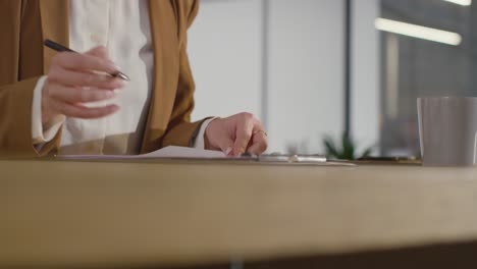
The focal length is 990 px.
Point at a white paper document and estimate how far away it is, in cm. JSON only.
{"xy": [159, 154], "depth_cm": 143.1}
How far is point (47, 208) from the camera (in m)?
0.739
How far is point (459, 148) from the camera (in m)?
1.482
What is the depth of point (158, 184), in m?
0.763
